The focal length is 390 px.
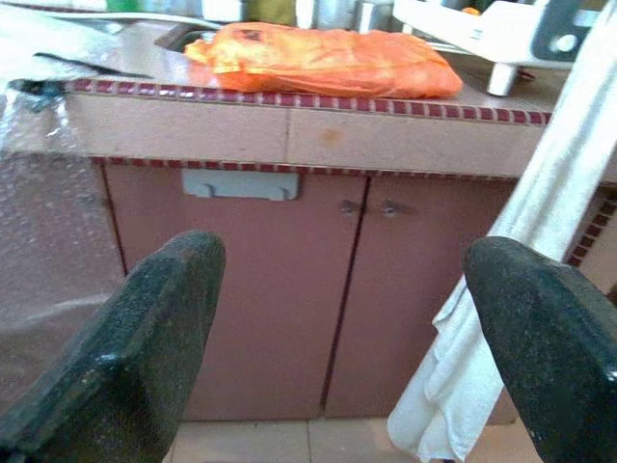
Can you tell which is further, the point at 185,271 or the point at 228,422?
the point at 228,422

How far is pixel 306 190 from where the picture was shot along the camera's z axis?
51.5cm

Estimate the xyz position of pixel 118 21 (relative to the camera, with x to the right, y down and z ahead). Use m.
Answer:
(-0.339, -0.371, 0.702)

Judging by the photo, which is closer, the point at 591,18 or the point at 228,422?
the point at 591,18

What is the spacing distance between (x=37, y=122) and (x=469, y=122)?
44.6cm

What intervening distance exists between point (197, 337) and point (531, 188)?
463 millimetres

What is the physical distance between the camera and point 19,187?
16.19 inches

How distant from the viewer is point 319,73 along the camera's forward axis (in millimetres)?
394

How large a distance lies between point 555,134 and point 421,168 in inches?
5.59

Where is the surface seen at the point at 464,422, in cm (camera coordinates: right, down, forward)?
(26.3, 32.5, 63.3)

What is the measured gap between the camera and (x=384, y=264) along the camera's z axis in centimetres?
61.0

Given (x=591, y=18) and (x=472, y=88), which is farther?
(x=472, y=88)

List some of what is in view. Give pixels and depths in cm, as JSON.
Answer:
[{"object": "towel", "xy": [542, 207], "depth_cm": 44.1}, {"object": "orange bag", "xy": [318, 61], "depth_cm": 39.4}]

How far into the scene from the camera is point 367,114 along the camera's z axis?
1.348 feet

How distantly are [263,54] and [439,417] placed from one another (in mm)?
642

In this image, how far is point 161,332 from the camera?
64mm

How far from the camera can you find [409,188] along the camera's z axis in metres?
0.526

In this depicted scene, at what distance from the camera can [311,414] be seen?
34.16 inches
